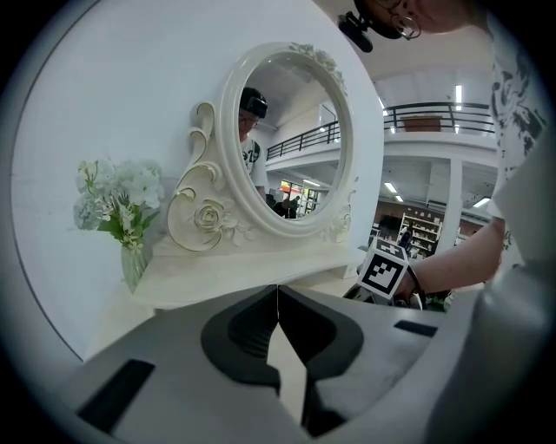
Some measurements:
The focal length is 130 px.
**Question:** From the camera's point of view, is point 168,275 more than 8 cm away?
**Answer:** yes

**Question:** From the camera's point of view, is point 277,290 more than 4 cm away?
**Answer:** yes

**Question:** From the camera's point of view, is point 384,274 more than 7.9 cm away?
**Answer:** yes

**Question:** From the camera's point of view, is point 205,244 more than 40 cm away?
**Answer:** no

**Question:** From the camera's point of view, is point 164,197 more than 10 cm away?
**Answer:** yes

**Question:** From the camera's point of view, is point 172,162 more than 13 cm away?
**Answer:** yes

